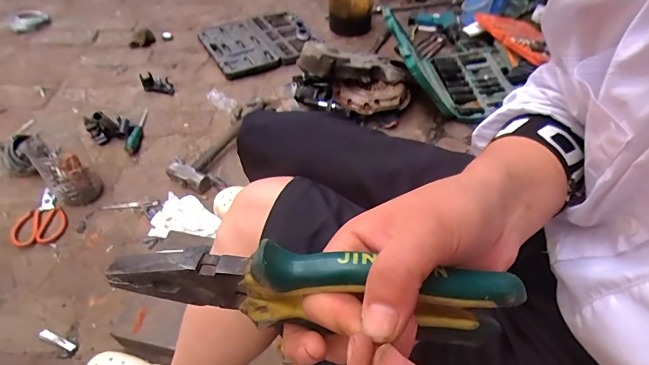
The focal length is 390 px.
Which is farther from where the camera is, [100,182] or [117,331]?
[100,182]

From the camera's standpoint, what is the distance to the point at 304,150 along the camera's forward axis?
1.366 feet

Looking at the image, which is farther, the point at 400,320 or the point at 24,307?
the point at 24,307

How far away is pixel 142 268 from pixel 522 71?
52.26 inches

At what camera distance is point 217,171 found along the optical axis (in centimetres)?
95.4

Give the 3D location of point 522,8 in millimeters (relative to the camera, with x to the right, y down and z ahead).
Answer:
(821, -725, 1618)

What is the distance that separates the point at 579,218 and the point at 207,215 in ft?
2.398

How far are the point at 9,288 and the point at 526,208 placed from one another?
3.025ft

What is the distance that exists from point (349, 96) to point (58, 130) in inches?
30.99

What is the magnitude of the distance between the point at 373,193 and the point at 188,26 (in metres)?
1.260

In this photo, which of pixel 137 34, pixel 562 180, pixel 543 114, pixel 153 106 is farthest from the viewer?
pixel 137 34

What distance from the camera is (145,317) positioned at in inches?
26.64

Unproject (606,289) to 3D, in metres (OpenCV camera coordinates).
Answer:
(0.171, 0.065, 0.236)

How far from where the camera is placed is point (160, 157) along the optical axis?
999 millimetres

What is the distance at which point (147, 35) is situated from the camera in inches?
53.22

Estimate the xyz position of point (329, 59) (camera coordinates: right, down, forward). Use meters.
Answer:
(0.012, -0.328, 1.036)

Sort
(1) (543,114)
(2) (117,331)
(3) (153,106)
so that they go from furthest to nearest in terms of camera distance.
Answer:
(3) (153,106)
(2) (117,331)
(1) (543,114)

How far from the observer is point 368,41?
1.453 meters

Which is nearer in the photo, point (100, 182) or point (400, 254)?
point (400, 254)

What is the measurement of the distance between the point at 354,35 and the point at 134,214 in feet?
3.322

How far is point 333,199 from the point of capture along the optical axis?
15.18 inches

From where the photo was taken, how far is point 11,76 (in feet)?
4.074

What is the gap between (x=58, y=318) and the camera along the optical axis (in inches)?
28.52
